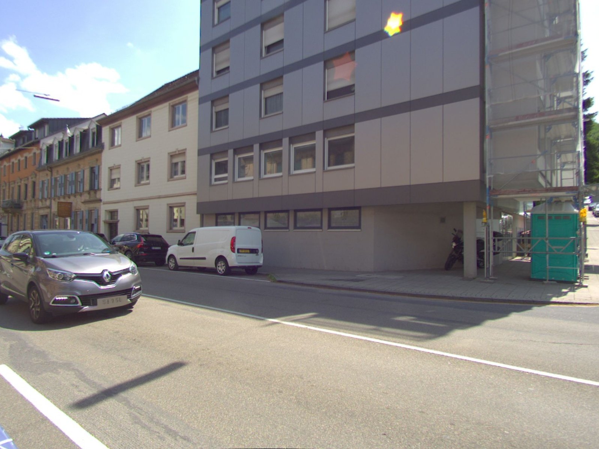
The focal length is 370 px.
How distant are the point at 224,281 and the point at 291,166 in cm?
626

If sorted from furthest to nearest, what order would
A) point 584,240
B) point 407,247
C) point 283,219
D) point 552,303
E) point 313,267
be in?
point 283,219 > point 313,267 > point 407,247 > point 584,240 > point 552,303

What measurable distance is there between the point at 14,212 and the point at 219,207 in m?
34.3

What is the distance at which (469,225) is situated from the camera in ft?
49.3

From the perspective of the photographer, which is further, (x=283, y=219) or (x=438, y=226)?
(x=283, y=219)

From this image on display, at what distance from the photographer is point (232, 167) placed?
59.6ft

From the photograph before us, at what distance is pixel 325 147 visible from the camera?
15138mm

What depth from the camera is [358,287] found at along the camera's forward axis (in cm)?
1023

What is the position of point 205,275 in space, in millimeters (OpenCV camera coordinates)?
(-3625, 1922, 14134)

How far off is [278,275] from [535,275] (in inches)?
329

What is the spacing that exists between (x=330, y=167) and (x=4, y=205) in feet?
140

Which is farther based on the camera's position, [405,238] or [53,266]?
[405,238]

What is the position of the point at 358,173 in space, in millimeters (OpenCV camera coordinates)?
(2164, -1839, 14032)

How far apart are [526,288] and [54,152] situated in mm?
38281

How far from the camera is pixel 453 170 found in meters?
12.1

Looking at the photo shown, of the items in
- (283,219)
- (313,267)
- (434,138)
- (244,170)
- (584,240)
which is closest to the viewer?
(584,240)

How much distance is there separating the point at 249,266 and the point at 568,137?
11294 mm

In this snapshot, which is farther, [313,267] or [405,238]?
[313,267]

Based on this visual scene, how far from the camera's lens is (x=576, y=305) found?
27.1 ft

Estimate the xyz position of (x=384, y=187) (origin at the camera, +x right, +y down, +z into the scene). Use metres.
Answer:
(2.97, -1.27, 13.43)

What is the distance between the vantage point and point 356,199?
14032mm

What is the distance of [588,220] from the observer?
34.7 ft

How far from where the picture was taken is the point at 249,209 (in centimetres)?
1733
